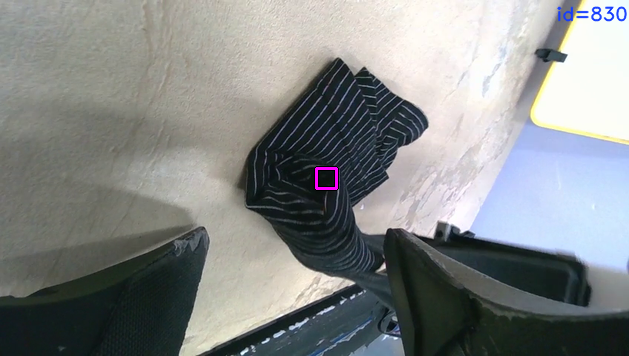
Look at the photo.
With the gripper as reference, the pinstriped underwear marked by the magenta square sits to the right.
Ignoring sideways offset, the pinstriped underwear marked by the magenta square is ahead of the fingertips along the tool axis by 3 centimetres.
